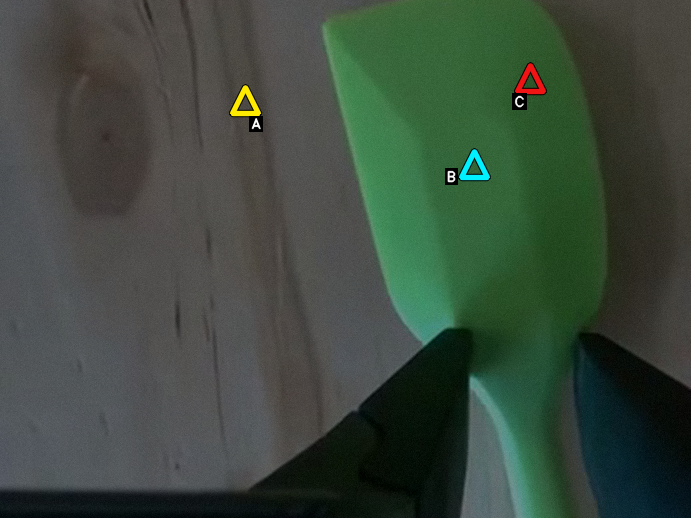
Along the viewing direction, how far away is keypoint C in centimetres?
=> Roughly 9.1 centimeters.
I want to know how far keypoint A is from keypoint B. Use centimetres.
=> Roughly 4.0 centimeters.
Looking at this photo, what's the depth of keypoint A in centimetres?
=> Roughly 10.9 centimeters.
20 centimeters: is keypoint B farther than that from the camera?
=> No.
